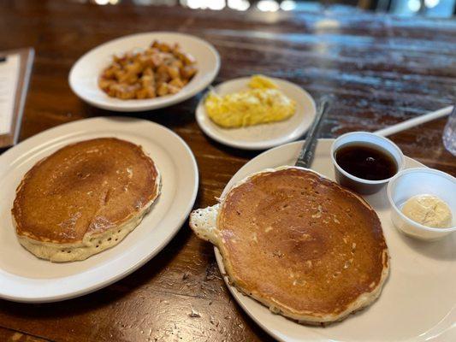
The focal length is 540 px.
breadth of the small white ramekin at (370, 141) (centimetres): 6.9
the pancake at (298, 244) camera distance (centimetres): 49.9
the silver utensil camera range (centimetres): 60.1
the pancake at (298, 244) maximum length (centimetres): 18.9
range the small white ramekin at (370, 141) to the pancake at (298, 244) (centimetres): 14.9
